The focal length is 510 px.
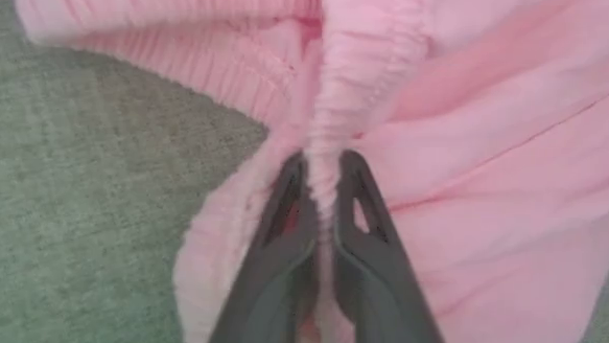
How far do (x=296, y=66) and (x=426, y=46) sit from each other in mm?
34

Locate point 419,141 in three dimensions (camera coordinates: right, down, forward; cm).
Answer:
(2.7, -0.7, 12.3)

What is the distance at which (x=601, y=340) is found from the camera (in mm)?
164

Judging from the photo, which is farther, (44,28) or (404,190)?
(404,190)

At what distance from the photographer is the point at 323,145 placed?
0.318 feet

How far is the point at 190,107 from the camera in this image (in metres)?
0.12

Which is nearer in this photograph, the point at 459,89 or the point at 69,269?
the point at 69,269

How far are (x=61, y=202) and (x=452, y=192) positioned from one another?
0.294 feet

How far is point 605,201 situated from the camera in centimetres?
15.0

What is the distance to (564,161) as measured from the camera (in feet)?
0.48

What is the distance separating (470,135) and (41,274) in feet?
0.33

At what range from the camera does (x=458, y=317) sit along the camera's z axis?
0.13 m

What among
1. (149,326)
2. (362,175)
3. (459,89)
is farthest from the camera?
(459,89)

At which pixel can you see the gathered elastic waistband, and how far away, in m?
(367, 42), 0.092 m

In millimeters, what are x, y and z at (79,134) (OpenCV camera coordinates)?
(-48, -8, 113)

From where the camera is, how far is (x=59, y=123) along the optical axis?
0.368ft

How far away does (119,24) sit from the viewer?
0.326ft

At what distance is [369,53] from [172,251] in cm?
6.0
